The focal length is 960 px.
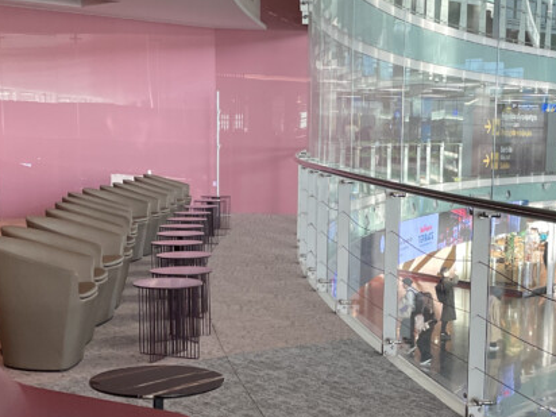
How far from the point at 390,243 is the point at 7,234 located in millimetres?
1917

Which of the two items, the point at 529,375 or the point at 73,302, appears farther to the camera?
the point at 529,375

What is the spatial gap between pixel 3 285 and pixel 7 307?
10cm

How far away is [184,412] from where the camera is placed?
3.83 m

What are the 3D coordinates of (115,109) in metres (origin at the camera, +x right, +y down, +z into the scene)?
(-2.34, -1.42, 14.89)

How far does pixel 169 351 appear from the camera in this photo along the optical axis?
5.08m

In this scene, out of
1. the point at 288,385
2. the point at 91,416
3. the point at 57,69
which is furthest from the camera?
the point at 57,69

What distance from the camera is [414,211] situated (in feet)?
18.9

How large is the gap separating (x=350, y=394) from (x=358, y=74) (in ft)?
14.0

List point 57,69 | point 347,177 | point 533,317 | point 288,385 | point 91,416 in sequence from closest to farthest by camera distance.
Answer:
point 91,416 < point 288,385 < point 347,177 < point 533,317 < point 57,69

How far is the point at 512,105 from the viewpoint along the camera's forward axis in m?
5.21

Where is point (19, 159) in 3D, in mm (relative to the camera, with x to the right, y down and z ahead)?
(-3543, -641, 14253)

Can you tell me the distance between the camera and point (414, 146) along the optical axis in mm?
6653

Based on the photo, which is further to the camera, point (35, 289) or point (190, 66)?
point (190, 66)

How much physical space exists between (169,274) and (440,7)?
2.43 meters

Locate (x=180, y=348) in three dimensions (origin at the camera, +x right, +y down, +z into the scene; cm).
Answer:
(-50, 73, 509)

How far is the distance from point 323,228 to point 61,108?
7931mm

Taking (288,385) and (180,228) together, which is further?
(180,228)

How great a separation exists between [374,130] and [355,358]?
3.02m

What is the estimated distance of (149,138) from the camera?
15.1m

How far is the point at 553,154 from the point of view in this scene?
470cm

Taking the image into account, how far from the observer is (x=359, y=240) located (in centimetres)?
642

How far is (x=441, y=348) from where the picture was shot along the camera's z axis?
4.75 meters
